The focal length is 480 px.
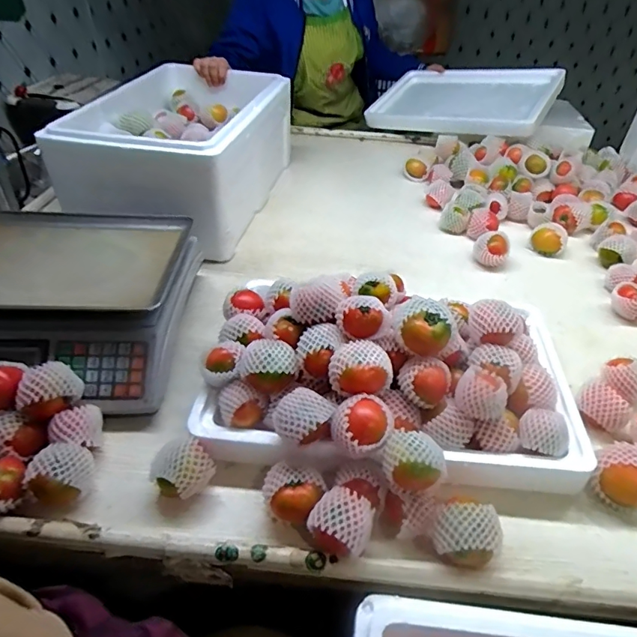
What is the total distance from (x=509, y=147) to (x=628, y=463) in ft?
2.912

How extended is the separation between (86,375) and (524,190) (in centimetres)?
101.1

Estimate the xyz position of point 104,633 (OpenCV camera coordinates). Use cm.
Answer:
(-12.2, 18.1, 29.8)

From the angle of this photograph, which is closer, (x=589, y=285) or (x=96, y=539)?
(x=96, y=539)

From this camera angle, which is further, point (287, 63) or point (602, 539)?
point (287, 63)

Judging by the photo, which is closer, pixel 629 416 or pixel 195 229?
pixel 629 416

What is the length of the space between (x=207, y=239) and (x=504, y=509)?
61.1 cm

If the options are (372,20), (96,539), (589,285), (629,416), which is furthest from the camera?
(372,20)

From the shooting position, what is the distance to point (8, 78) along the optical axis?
3.952ft

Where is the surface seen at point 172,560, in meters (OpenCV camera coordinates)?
(-0.145, 0.242, 0.510)

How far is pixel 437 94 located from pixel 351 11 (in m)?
0.380

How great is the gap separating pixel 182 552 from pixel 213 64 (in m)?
1.065

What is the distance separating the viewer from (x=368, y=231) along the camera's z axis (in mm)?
1041

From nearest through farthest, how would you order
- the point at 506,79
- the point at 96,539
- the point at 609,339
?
1. the point at 96,539
2. the point at 609,339
3. the point at 506,79

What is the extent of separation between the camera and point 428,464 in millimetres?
480

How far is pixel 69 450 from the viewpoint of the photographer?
1.828 ft

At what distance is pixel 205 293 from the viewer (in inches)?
33.82

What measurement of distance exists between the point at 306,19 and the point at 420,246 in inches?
33.16

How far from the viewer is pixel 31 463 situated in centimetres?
54.7

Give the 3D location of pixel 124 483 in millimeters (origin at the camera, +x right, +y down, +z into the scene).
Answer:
(-219, 186, 573)

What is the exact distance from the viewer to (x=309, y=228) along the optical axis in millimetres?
1041

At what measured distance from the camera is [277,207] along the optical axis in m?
1.090

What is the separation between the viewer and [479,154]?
3.776 feet
